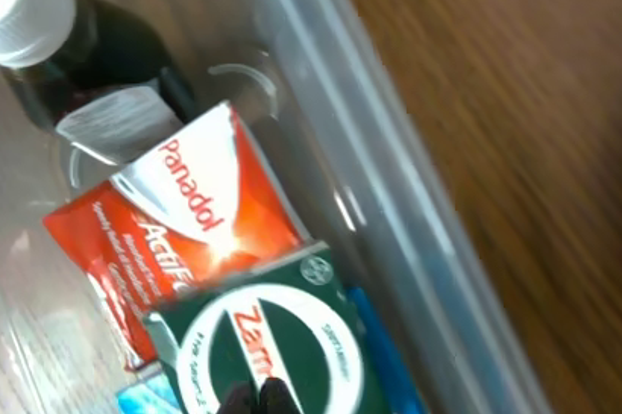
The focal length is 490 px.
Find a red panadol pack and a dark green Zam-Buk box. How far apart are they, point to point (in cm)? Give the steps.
Red panadol pack: at (188, 219), depth ≈ 17.5 cm
Dark green Zam-Buk box: at (266, 326), depth ≈ 15.0 cm
Gap in the image plane ≈ 4.3 cm
Depth gap = 17.5 − 15.0 = 2.5 cm
Straight-line distance = √(gap in the image plane² + depth gap²) = √(4.3² + 2.5²) = 5.0 cm
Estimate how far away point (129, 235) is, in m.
0.177
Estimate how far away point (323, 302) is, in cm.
14.9
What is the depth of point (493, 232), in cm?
20.4
